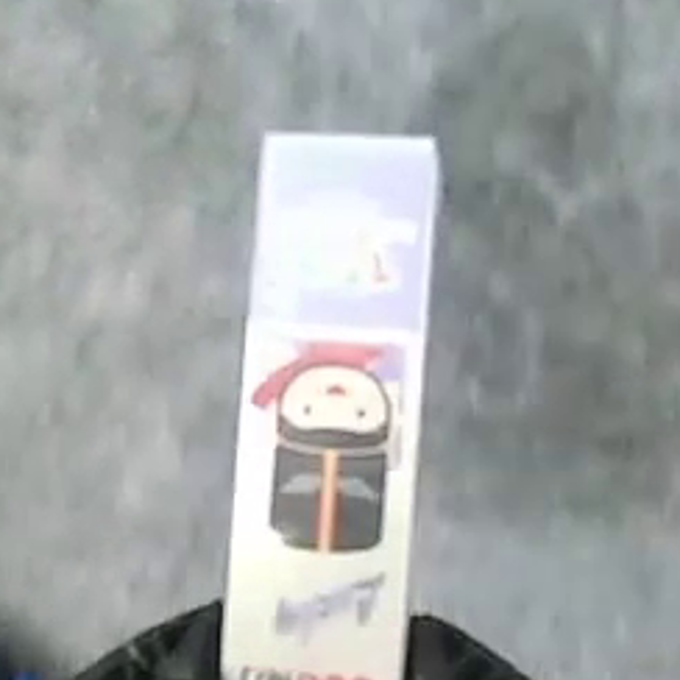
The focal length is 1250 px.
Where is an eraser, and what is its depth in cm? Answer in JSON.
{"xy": [349, 204], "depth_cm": 11.9}
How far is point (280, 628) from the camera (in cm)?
12.0
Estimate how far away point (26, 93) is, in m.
0.15
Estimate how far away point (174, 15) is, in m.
0.15
